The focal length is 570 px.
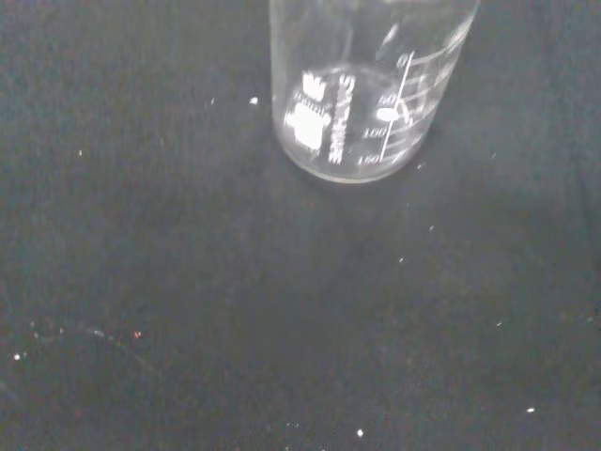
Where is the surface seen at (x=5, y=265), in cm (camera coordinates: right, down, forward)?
(-10.6, 1.4, 20.6)

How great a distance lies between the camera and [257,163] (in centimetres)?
23.0

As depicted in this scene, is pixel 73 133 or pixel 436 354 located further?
pixel 73 133

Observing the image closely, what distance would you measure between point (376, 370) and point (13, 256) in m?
0.135

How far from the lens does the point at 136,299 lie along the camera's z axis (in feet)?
0.666

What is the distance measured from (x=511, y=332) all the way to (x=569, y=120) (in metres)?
0.101

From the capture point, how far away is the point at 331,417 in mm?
189

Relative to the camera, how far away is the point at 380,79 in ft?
0.575

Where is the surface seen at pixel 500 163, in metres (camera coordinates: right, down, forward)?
(0.081, -0.026, 0.236)

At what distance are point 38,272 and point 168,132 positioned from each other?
74mm

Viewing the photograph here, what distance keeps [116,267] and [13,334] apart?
0.129ft

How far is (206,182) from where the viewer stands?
0.737 ft

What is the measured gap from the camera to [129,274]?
0.207 m

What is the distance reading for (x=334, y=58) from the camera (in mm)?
170

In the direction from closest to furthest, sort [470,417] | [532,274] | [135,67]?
[470,417] < [532,274] < [135,67]

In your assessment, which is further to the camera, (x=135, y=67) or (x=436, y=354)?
(x=135, y=67)

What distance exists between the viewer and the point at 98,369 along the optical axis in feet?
0.630

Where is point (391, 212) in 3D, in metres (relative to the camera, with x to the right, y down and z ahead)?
(0.034, -0.005, 0.223)

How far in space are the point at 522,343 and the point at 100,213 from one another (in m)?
0.160

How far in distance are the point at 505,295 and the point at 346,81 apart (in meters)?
0.098

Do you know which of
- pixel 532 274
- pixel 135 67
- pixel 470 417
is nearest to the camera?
pixel 470 417

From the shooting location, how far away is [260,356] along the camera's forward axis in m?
0.196

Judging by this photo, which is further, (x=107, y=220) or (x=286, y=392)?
(x=107, y=220)
